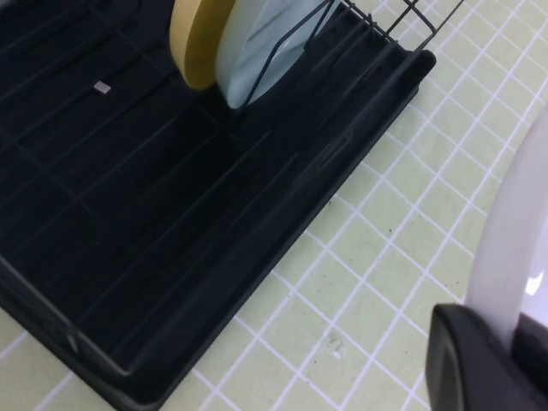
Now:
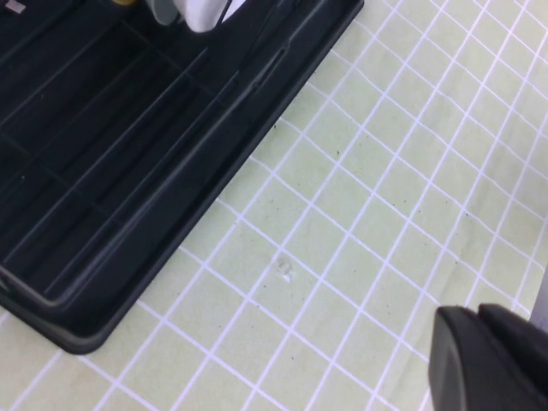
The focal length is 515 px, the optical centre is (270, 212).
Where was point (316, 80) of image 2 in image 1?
[370, 160]
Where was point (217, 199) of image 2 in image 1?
[272, 271]
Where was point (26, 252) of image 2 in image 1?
[95, 316]
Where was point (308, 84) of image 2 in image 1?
[362, 163]
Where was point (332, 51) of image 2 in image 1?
[386, 133]
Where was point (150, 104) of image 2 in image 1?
[216, 180]
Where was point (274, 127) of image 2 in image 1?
[329, 203]
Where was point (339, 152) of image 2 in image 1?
[391, 230]
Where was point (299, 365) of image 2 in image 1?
out of view
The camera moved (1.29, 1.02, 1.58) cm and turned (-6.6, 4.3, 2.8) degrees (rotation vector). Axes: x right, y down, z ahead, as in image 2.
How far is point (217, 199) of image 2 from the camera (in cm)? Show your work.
Match in image 1: (272, 271)
Lens distortion: small
With the camera's turn undone = (272, 271) rotated by (6.6, -4.3, -2.8) degrees = (235, 212)
Shift in x = 235 - 217 = 18 px
Pixels from centre = 235 - 270 = -35 px
Depth = (focal length * move right - pixels from centre * move ahead) / shift = (515 * 1.29 - (-35) * 1.58) / 18 = (664.35 - (-55.3)) / 18 = 719.65 / 18 = 40.0 cm
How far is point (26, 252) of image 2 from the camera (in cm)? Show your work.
Match in image 1: (95, 316)
Lens distortion: small
With the camera's turn undone = (95, 316) rotated by (6.6, -4.3, -2.8) degrees = (58, 267)
Shift in x = 58 - 26 = 32 px
Pixels from centre = 58 - 270 = -212 px
Depth = (focal length * move right - pixels from centre * move ahead) / shift = (515 * 1.29 - (-212) * 1.58) / 32 = (664.35 - (-334.96)) / 32 = 999.31 / 32 = 31.2 cm
